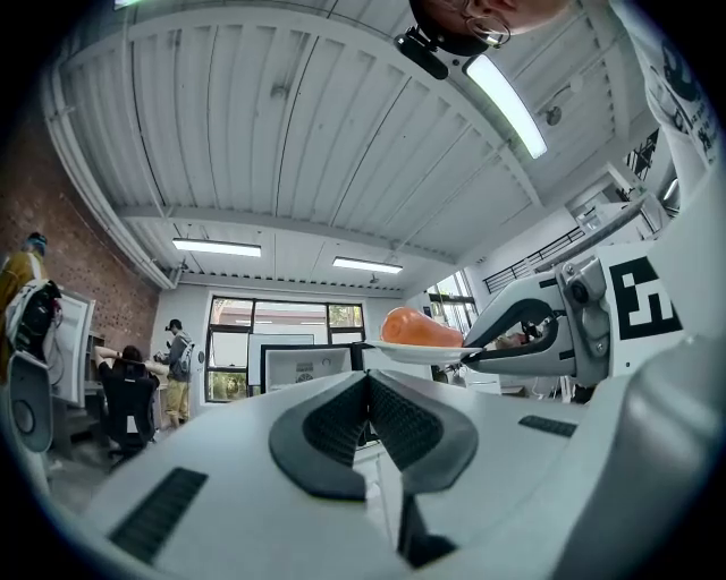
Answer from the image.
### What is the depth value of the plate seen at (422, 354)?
12.4 cm

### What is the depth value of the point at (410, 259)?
334.3 cm

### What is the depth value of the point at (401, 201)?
199.3 cm

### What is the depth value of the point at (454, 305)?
647.6 cm

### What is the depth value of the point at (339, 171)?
154.4 cm

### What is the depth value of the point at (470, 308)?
697.9 cm

